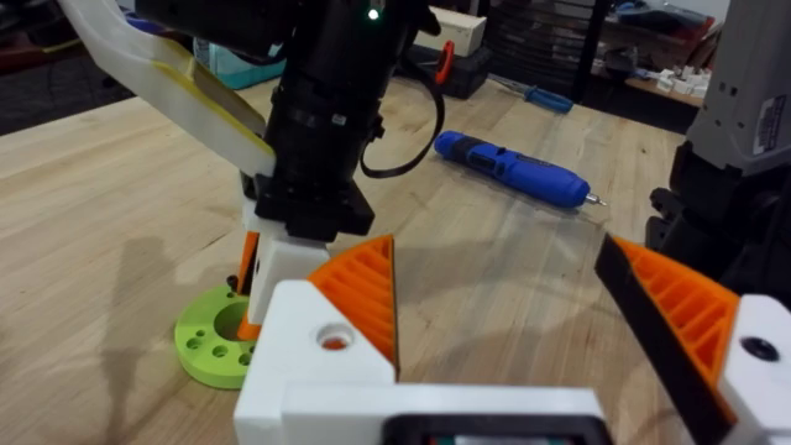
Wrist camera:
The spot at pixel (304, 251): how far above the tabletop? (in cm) 11.3
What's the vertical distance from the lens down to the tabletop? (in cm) 27.5
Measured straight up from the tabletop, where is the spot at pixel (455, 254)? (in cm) 0.0
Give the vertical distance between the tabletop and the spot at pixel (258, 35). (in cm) 21.5
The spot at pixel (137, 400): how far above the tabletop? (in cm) 0.0
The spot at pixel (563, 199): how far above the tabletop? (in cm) 2.0
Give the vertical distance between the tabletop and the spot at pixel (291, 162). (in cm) 15.6
